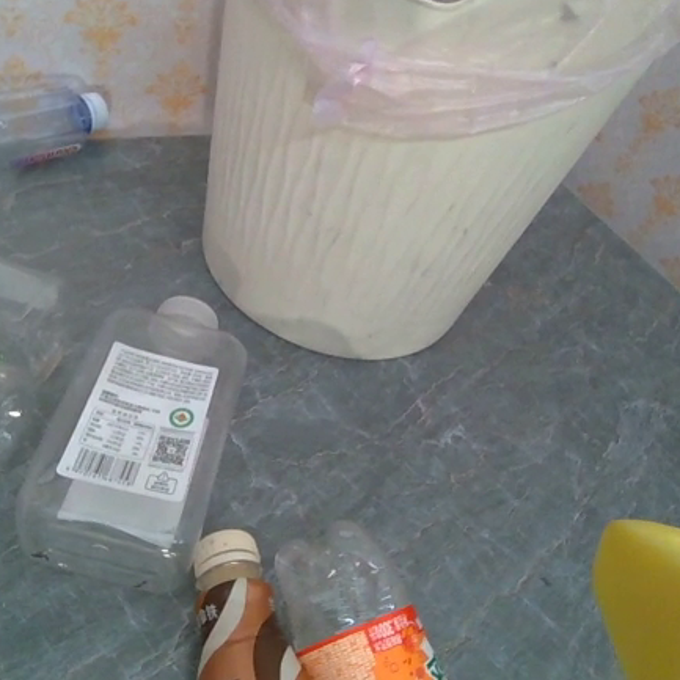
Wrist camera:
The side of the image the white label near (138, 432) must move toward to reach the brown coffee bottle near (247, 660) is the right.
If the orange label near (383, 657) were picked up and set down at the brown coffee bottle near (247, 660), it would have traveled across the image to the left.
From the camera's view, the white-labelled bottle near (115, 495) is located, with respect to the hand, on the left.
